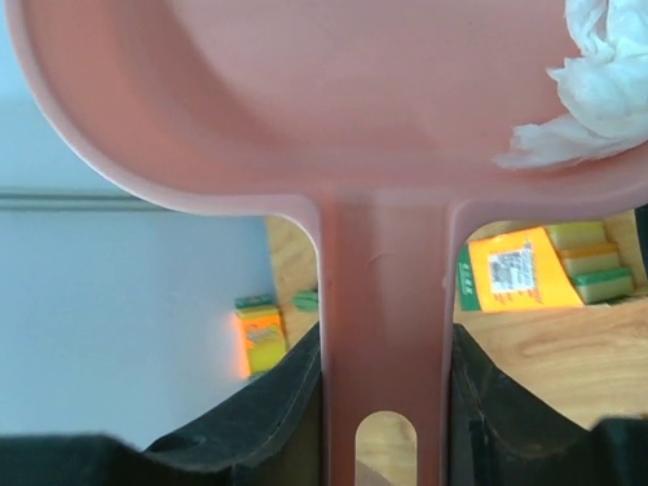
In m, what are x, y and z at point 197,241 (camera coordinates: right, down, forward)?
(-0.231, -0.003, 1.067)

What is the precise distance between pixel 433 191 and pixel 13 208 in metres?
0.990

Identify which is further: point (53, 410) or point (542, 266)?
point (53, 410)

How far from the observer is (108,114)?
11.5cm

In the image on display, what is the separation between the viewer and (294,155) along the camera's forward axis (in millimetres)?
123

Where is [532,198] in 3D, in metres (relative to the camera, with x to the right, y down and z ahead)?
(0.038, -0.008, 0.098)

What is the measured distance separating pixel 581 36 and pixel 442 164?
1.50 inches

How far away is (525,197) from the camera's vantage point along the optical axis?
0.324 ft

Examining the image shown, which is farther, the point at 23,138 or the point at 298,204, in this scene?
the point at 23,138

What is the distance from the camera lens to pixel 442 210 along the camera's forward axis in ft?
0.338

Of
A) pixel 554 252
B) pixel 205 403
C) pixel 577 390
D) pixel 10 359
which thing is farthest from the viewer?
pixel 205 403

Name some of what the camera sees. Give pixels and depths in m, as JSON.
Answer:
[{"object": "pink plastic dustpan", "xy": [364, 82], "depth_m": 0.121}]

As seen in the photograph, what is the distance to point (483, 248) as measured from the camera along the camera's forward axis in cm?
48.6

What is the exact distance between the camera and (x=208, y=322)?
103.8 centimetres

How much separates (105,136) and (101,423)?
920mm

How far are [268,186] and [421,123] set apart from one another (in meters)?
0.038

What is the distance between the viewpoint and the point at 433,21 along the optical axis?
116mm

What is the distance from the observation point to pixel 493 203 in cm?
10.0
